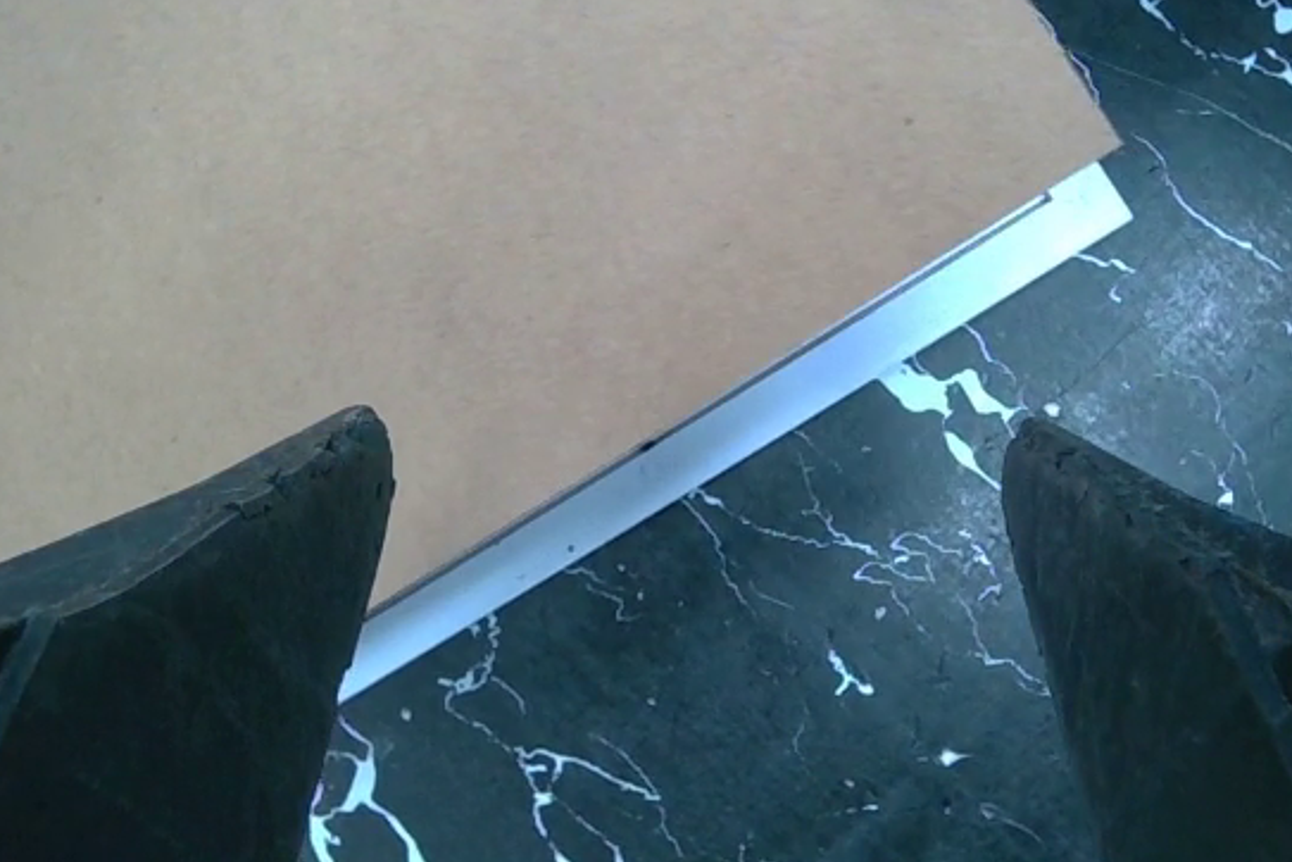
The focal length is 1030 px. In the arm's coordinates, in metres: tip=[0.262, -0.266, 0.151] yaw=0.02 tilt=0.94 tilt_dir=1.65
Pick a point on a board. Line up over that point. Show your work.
Board: at (317, 86)
Going straight down, the gripper lands at: (739, 403)
Gap right in the image ≈ -0.077 m
Gap up in the image ≈ 0.063 m
Image right, in the arm's axes = (cos(yaw), sin(yaw)) = (cos(0.02), sin(0.02)) = (1.000, 0.020)
Image up, in the arm's axes = (-sin(yaw), cos(yaw)) = (-0.020, 1.000)
Move = gap right × image right + gap up × image up = -0.077 × (1.000, 0.020) + 0.063 × (-0.020, 1.000) = (-0.078, 0.061) m
Goal = tip + move = (0.262, -0.266) + (-0.078, 0.061) = (0.184, -0.205) m
Distance to move = √((-0.078)² + 0.061²) = 0.099 m
Lined up before the move (within 0.02 m)? 0.099 ≥ 0.02, so no
